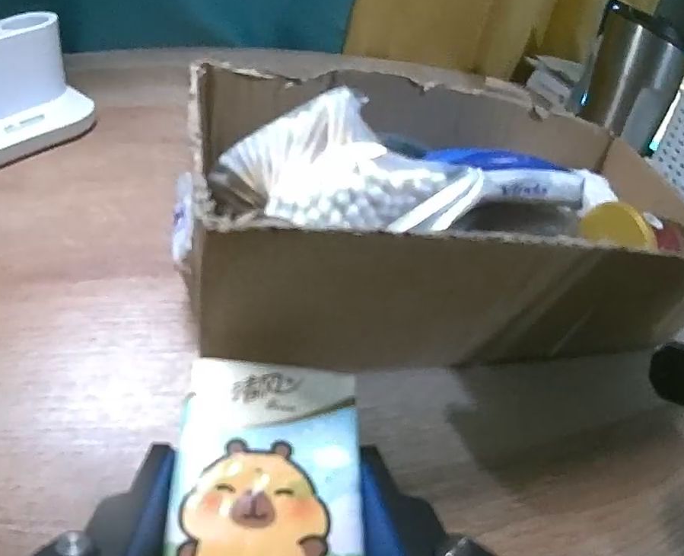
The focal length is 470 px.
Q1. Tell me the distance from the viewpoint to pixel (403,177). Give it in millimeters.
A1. 145 mm

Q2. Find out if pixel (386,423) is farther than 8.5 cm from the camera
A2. yep

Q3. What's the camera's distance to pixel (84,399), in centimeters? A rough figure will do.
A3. 13 cm

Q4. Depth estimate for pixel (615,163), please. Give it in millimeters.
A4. 258 mm

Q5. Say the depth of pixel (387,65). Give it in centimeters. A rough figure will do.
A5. 47 cm

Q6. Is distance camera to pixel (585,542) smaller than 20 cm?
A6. yep

